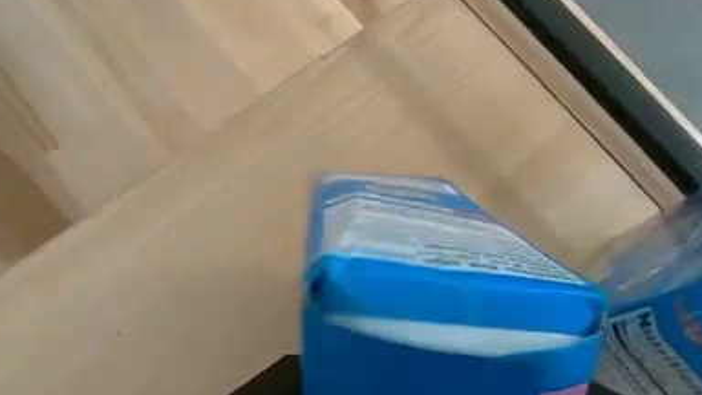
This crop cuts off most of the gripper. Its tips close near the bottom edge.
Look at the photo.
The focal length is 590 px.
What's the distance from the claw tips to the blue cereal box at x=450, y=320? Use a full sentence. Measured at the fingertips, my distance to the blue cereal box at x=450, y=320 is 4.4cm.
